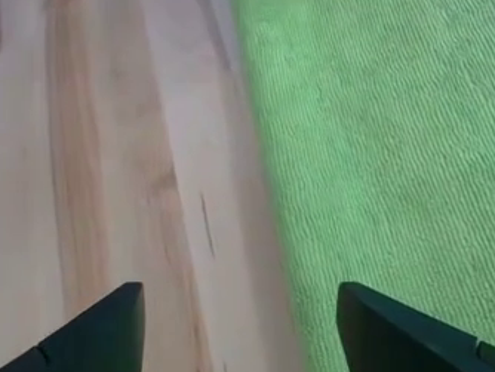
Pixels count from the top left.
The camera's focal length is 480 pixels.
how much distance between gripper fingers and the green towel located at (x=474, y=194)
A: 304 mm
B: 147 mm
B
